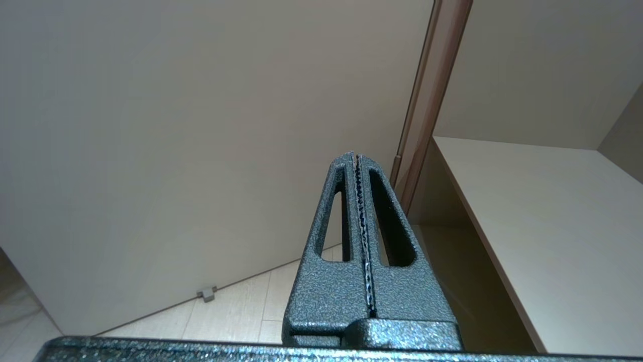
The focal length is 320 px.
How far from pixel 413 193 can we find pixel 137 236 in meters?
0.776

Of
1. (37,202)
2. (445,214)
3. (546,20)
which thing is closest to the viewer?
(37,202)

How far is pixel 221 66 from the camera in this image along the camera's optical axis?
1.995 ft

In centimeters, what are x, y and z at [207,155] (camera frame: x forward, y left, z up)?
(69.7, 24.0, 5.0)

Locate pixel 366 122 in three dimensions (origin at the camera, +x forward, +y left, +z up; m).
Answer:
(0.857, -0.120, 0.146)

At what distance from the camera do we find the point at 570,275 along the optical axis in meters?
0.500

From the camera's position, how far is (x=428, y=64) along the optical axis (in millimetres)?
799

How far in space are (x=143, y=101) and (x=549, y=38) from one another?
870mm

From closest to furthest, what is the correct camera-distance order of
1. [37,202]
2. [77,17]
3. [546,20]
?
1. [77,17]
2. [37,202]
3. [546,20]

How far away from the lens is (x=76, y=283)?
28.12 inches

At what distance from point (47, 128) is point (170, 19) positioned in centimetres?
26.9

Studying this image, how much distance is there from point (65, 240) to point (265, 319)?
50.7 cm

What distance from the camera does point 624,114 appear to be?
821 mm

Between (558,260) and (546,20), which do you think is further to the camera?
(546,20)

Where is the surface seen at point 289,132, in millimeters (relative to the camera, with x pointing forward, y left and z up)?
(763, 72, 106)

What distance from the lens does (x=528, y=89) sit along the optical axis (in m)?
0.812

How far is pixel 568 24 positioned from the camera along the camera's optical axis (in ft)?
2.353

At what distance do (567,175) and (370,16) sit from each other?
0.592m

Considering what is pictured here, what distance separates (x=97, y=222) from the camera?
0.662 meters

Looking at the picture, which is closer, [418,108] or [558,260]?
[558,260]

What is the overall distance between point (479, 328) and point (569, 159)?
492 mm

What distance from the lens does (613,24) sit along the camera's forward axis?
71.2 centimetres
